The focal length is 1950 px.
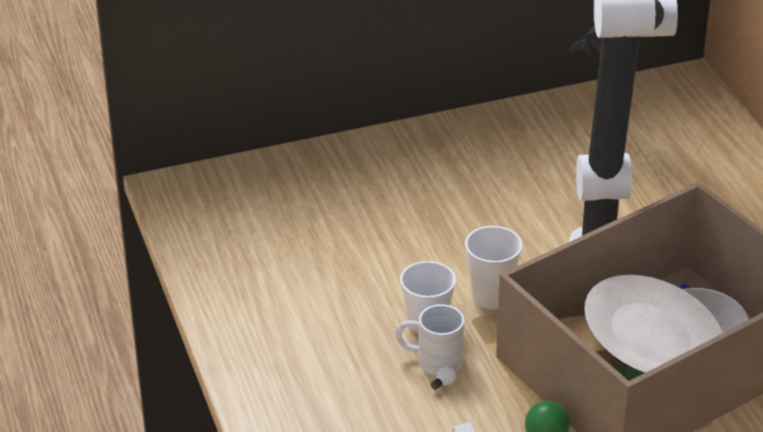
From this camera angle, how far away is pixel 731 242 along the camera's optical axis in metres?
3.104

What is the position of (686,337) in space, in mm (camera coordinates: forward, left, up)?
(3002, -468, -187)

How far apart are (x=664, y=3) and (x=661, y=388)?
2.253ft

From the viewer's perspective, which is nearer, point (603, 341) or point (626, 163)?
point (603, 341)

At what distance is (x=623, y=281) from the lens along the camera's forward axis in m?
3.050

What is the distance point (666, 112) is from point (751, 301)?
1.860 ft

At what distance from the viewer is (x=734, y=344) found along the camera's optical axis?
9.419 feet

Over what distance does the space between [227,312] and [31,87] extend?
6.508 feet

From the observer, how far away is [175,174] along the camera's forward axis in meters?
3.435

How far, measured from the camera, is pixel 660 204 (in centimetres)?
309.1

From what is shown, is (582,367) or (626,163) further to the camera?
(626,163)

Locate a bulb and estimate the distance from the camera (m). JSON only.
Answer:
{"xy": [444, 377], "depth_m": 2.995}

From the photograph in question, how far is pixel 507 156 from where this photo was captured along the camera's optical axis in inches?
136.68

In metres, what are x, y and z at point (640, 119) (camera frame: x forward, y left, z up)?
(3.557, -0.471, 0.176)

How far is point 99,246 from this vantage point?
14.662 ft

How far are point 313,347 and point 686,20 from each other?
41.22 inches

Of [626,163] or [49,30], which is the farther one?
[49,30]

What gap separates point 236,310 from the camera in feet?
10.345
